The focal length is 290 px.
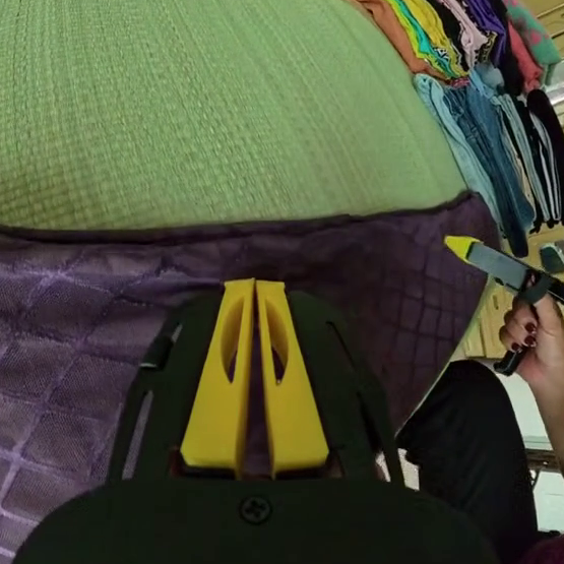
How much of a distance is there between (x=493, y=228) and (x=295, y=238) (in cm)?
71.5

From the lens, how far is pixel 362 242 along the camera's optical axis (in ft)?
1.27

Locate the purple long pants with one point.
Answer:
(18, 367)

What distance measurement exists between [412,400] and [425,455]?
10.7 centimetres

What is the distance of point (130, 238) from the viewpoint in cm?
22.8

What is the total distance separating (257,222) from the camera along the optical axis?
1.017 feet

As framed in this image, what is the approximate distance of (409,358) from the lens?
41.0 centimetres

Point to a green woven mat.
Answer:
(119, 82)

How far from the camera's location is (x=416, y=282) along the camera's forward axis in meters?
0.45

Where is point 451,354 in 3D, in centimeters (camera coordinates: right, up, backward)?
(32.4, -13.2, -48.4)

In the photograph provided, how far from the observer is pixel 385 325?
1.278ft

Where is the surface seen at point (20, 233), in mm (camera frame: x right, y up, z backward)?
(-218, 44, -176)

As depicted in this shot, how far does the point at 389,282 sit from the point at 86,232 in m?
0.38

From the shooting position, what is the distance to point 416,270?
0.46 metres

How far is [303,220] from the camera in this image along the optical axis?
346 mm
